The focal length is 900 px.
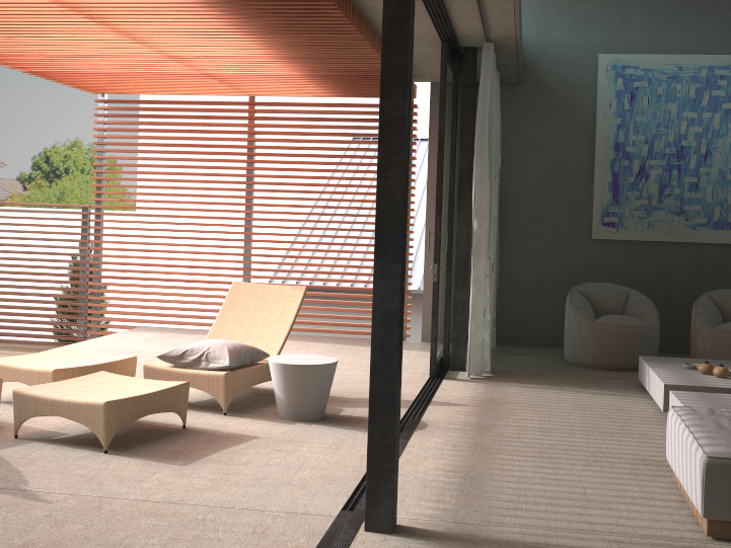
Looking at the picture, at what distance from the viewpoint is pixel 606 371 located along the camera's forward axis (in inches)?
332

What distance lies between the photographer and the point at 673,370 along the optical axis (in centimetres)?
699

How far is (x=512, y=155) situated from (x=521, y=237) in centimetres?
93

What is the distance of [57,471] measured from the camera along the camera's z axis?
4.73 meters

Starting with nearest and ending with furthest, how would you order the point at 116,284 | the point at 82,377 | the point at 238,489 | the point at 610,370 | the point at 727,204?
the point at 238,489 < the point at 82,377 < the point at 610,370 < the point at 727,204 < the point at 116,284

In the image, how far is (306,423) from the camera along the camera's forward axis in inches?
235

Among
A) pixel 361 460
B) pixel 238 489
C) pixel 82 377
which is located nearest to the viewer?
pixel 238 489

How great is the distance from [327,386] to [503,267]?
4.45 meters

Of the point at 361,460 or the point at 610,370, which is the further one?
the point at 610,370

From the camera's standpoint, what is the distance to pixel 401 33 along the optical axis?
3.75m

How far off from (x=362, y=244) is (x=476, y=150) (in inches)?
118

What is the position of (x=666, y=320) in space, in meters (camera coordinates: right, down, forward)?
(3.31, 0.51, 9.77)

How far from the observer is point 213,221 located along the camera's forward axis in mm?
19658

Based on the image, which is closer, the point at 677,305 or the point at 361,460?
the point at 361,460

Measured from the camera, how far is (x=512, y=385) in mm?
7527

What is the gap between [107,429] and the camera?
5.09 m

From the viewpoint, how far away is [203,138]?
421 inches

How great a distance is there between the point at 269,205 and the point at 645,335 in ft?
15.0

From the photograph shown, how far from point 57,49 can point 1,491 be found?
4.81 meters

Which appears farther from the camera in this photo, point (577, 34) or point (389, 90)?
point (577, 34)

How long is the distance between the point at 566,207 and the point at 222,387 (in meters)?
5.18

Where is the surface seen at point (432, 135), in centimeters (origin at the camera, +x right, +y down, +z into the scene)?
(76, -158, 1013)

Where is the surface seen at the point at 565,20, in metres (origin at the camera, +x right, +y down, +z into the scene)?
(2.23, -2.83, 9.80)
